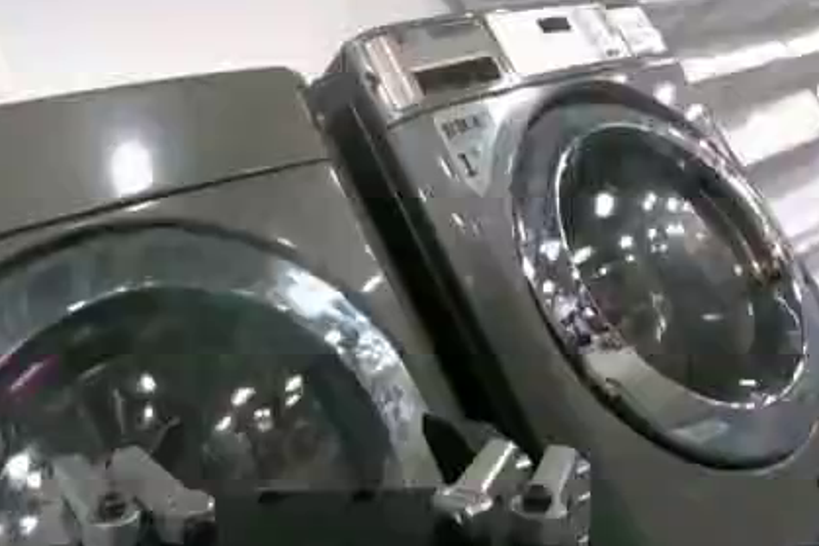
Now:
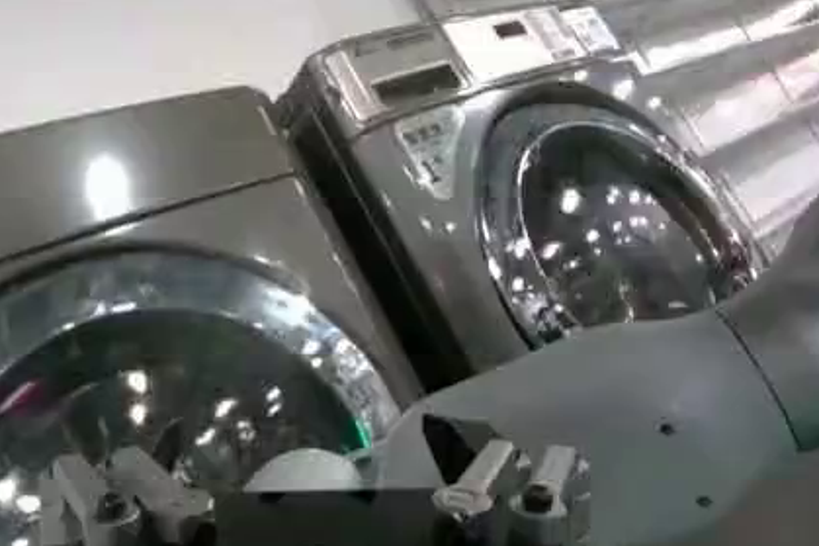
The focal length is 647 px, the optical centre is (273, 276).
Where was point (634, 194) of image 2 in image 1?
[671, 201]
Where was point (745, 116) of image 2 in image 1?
[783, 131]
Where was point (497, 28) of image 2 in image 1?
[541, 22]
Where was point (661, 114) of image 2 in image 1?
[703, 122]
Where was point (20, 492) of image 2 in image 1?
[34, 466]
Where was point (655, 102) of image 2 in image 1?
[697, 110]
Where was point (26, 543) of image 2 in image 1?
[36, 521]
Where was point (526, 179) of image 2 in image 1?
[563, 178]
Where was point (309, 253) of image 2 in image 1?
[339, 241]
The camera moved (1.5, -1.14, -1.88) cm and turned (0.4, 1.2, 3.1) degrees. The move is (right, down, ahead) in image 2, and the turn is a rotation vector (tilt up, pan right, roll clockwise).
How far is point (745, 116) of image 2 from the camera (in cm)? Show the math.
Same point in image 1: (783, 131)
Lens distortion: small
Corrected for the turn = (783, 131) rotated by (-0.4, -1.2, -3.1) degrees = (752, 111)
Parallax in x = 752 - 745 = 7 px, too small to triangulate
Estimated depth: about 309.8 cm
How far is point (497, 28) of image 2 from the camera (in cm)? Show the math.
Same point in image 1: (541, 22)
Lens distortion: small
Corrected for the turn = (541, 22) rotated by (-0.4, -1.2, -3.1) degrees = (511, 16)
Parallax in x = 511 - 497 = 14 px
Pixels from centre = 511 - 273 = 238 px
Depth = (focal length * move right - pixels from centre * move ahead) / parallax = (647 * 1.5 - 238 * (-1.88)) / 14 = (970.5 - (-447.44)) / 14 = 1417.94 / 14 = 101.3 cm
